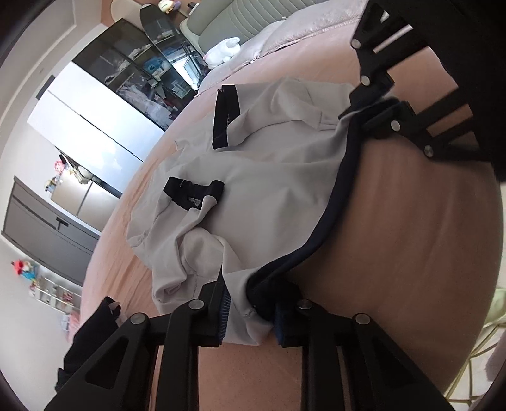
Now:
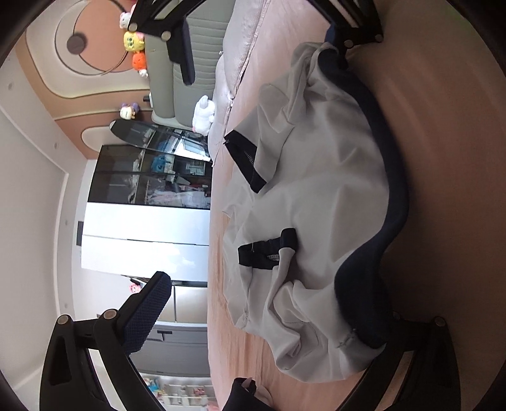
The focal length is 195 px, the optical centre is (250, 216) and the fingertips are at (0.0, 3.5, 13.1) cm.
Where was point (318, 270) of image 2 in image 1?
[233, 235]
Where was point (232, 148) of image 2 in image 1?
[221, 99]
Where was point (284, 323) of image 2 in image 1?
[183, 260]
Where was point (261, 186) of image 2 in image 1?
[221, 146]
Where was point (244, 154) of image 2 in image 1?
[226, 112]
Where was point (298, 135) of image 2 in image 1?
[281, 129]
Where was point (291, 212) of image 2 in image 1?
[231, 180]
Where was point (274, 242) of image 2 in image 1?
[199, 189]
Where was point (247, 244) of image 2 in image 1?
[178, 178]
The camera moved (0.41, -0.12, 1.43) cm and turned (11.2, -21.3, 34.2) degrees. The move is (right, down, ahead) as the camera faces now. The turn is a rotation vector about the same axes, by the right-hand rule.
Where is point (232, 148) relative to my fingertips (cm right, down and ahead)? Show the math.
In image 1: (221, 99)
Lens distortion: too large to triangulate
Depth by eye ~ 23.0 cm
Right of the camera ~ -2.2 cm
Down from the camera ~ -8.3 cm
Offset = (right, down, depth) - fingertips = (-2.2, -8.3, 23.0) - (0.0, 3.5, 13.1) = (-2.2, -11.8, 9.9) cm
Between the fingers? no
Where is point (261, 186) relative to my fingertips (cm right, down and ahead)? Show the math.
In image 1: (221, 146)
Lens distortion: small
Corrected for the turn = (221, 146) rotated by (-11.2, 21.3, -34.2) degrees = (268, 192)
Disparity in x = 268 - 261 = 7 px, too small to triangulate
Depth by eye ~ 20.3 cm
Right of the camera = (x - centre x) * depth / focal length = (261 - 250) * 20.3 / 195 = 1.1 cm
Down from the camera = (y - centre y) * depth / focal length = (186 - 216) * 20.3 / 195 = -3.1 cm
Offset = (right, down, depth) - fingertips = (1.1, -3.1, 20.3) - (0.0, 3.5, 13.1) = (1.1, -6.6, 7.2) cm
Between the fingers? no
